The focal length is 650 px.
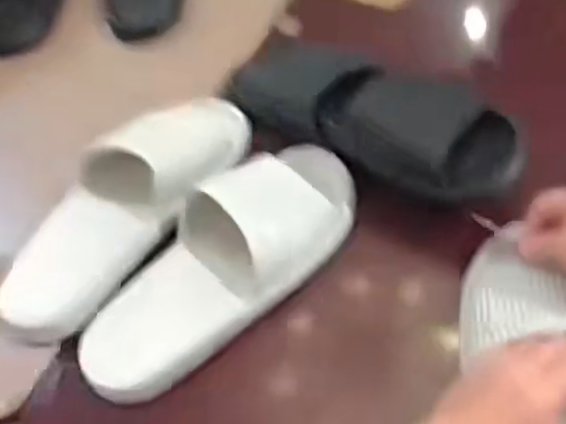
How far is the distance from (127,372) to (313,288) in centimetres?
16.8

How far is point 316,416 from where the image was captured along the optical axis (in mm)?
593

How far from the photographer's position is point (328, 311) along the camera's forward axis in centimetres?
60.2

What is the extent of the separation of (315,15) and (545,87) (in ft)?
1.05

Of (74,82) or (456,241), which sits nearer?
(456,241)

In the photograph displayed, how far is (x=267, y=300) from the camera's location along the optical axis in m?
0.56

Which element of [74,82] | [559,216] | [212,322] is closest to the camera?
[559,216]

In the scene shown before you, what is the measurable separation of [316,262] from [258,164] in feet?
0.33

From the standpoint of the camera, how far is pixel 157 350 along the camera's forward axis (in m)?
0.55

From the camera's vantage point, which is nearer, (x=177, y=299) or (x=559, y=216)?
(x=559, y=216)

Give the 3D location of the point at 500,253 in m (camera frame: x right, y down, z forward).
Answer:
(0.178, 0.034, 0.503)

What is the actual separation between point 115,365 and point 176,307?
0.207 ft

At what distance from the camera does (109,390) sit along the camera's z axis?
54.8 centimetres

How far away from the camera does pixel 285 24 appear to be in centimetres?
78.1

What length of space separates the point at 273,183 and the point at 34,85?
367 millimetres

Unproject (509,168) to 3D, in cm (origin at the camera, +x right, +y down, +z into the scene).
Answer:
(18.6, -3.6, 50.5)

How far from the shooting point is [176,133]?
0.61 meters

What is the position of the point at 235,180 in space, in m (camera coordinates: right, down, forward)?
(-0.035, -0.026, 0.570)

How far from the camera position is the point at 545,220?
456 mm

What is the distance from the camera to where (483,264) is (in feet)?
1.66

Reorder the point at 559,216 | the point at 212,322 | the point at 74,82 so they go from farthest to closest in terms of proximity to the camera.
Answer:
the point at 74,82
the point at 212,322
the point at 559,216

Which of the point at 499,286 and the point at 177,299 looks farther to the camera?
the point at 177,299

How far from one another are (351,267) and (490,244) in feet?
0.46
